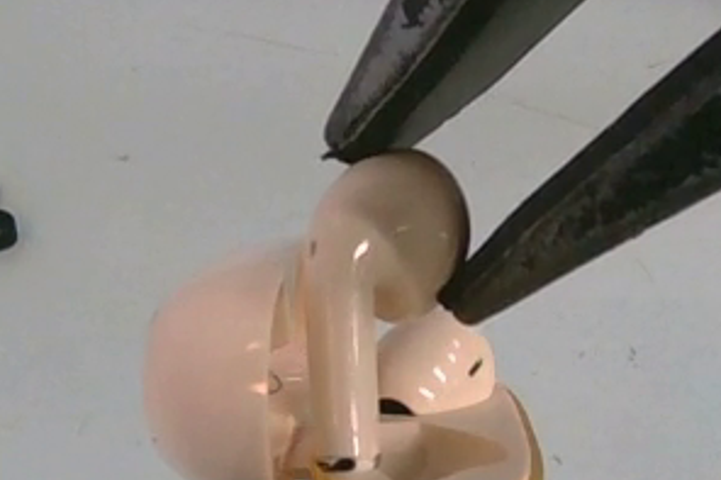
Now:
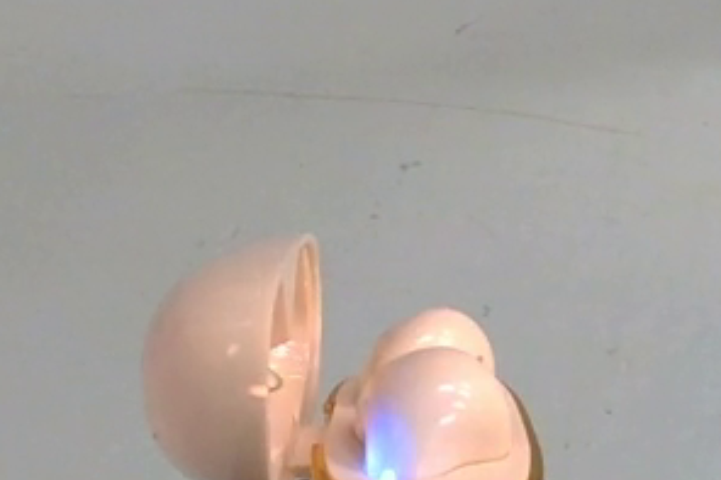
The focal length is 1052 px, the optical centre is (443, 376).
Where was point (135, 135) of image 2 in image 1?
[314, 94]
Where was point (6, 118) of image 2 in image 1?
[187, 46]
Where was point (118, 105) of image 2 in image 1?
[301, 60]
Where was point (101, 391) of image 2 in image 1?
hidden
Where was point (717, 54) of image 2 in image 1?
out of view
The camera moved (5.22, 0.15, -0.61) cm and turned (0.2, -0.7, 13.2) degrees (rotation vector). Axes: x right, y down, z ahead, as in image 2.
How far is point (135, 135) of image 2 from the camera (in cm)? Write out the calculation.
In image 1: (314, 94)
Lens distortion: small
Without the rotation = (314, 94) rotated by (-0.2, 0.7, -13.2) degrees = (267, 134)
Parallax in x = 267 - 135 = 132 px
Pixels from centre = 267 - 443 = -176 px
Depth = (focal length * move right - pixels from centre * move ahead) / parallax = (1052 * 5.22 - (-176) * (-0.61)) / 132 = (5491.44 - 107.36) / 132 = 5384.08 / 132 = 40.8 cm
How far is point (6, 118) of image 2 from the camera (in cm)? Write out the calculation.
In image 1: (187, 46)
Lens distortion: small
Without the rotation = (187, 46) rotated by (-0.2, 0.7, -13.2) degrees = (133, 116)
Parallax in x = 133 - 6 = 127 px
Pixels from centre = 133 - 443 = -310 px
Depth = (focal length * move right - pixels from centre * move ahead) / parallax = (1052 * 5.22 - (-310) * (-0.61)) / 127 = (5491.44 - 189.1) / 127 = 5302.34 / 127 = 41.8 cm
